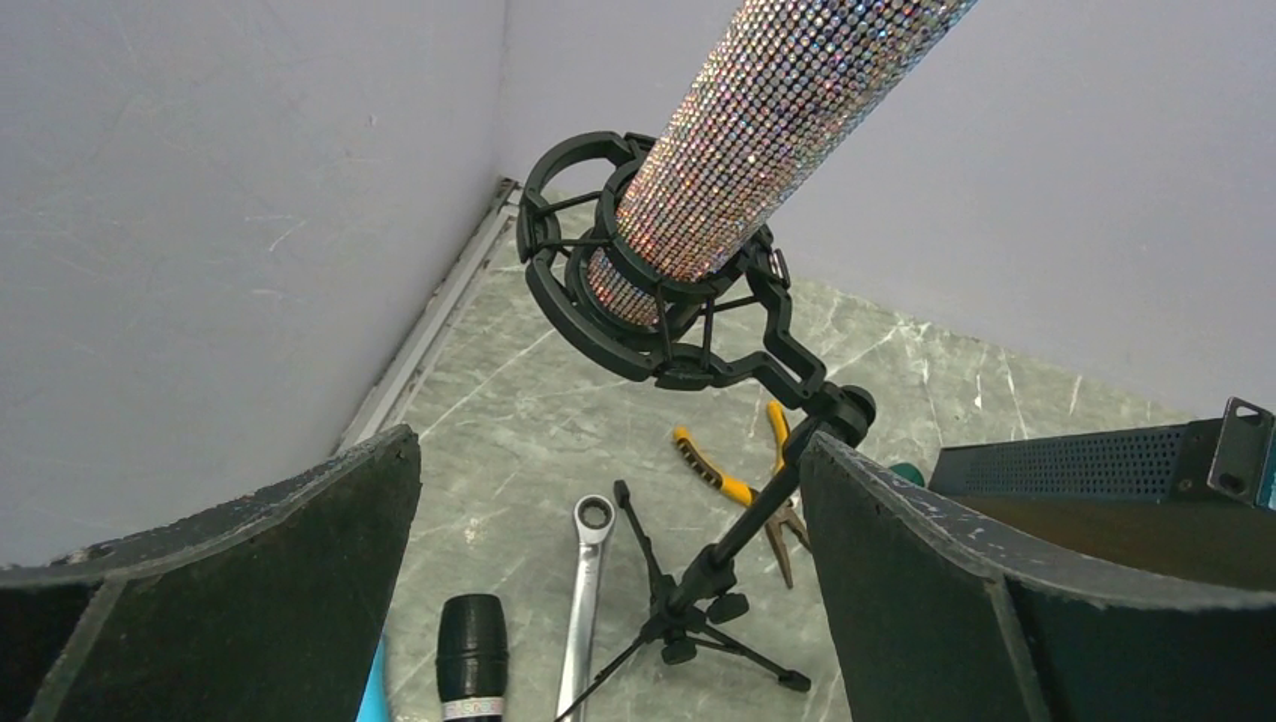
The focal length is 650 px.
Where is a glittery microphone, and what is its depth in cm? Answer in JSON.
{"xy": [808, 59], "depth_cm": 13.3}
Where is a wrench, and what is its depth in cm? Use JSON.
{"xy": [596, 512], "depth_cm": 50.3}
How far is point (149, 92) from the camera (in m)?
0.24
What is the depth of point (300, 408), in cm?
44.2
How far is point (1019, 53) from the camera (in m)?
0.50
